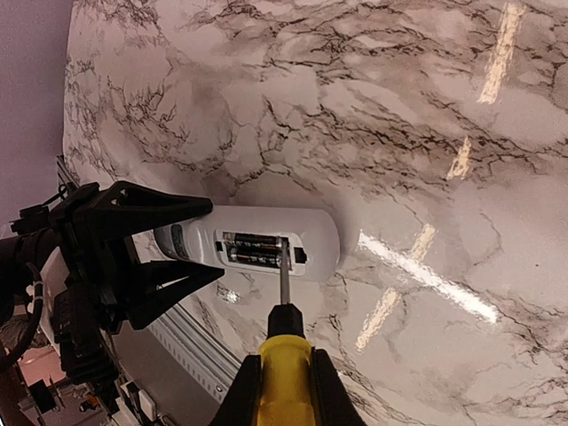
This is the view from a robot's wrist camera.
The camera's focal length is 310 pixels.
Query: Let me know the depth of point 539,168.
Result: Roughly 10.6 centimetres.
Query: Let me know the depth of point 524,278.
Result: Roughly 12.0 centimetres.
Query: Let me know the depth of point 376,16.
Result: Roughly 13.5 centimetres.
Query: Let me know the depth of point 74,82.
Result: Roughly 42.6 centimetres.
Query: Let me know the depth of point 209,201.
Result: Roughly 19.8 centimetres.
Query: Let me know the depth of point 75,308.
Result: Roughly 11.9 centimetres.
